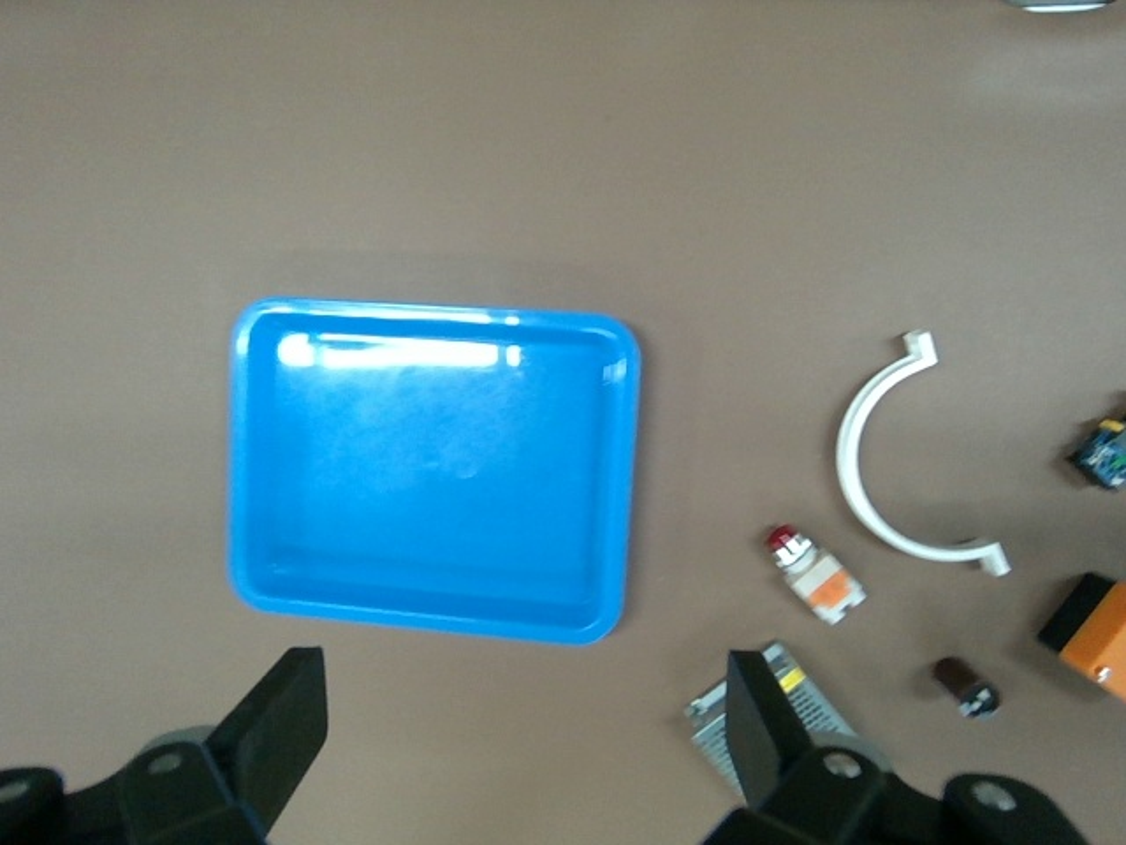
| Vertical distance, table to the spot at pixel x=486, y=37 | 0 mm |
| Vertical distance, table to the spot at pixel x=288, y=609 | 24 mm |
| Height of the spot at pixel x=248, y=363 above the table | 23 mm |
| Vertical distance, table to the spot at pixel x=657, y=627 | 0 mm |
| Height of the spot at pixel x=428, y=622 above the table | 25 mm |
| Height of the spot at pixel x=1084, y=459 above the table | 22 mm |
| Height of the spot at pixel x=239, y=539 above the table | 24 mm |
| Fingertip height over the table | 407 mm |
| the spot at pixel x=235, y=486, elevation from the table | 25 mm |
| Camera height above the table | 564 mm |
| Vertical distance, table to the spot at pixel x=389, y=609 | 22 mm |
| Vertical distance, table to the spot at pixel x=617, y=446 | 28 mm |
